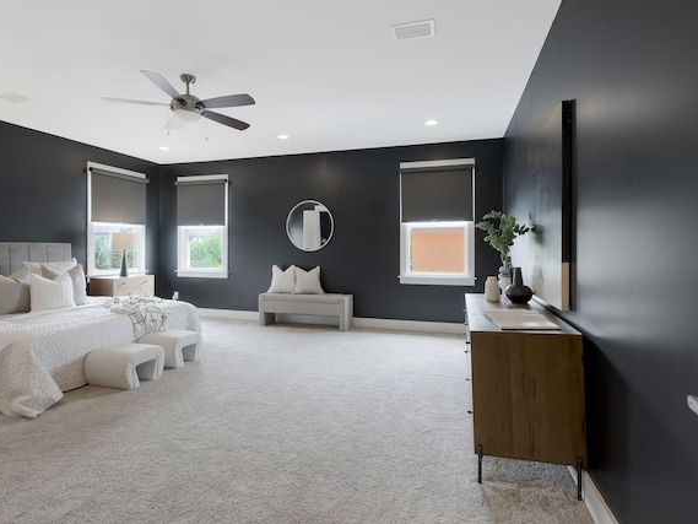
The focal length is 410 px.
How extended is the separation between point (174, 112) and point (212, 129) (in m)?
1.76

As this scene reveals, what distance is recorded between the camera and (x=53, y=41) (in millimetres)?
3008

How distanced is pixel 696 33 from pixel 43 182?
6.58 meters

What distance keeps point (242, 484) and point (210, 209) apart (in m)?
5.74

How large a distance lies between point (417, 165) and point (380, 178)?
0.59 metres

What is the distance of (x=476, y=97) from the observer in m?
4.15

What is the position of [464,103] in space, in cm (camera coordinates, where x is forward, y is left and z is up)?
(433, -123, 169)

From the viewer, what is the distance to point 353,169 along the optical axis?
6.34 m

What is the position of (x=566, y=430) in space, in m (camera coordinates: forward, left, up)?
(2.05, -1.09, -0.84)

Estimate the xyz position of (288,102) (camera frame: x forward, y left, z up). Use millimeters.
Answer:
(4273, 635, 1682)

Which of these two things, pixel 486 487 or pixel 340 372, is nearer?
pixel 486 487

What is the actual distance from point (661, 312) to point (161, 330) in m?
4.44

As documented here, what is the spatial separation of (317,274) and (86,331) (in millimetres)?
3384

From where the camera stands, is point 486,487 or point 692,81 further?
point 486,487

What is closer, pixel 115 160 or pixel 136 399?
pixel 136 399

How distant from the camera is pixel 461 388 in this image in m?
3.58

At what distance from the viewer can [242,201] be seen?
697 cm

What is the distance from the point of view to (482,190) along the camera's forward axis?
5738 millimetres

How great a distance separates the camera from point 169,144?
234 inches

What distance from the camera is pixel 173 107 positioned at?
3.48 m

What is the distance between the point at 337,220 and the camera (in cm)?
646

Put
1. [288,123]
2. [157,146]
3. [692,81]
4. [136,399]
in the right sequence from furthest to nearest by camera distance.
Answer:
[157,146] > [288,123] > [136,399] > [692,81]

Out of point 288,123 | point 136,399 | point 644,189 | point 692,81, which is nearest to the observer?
point 692,81
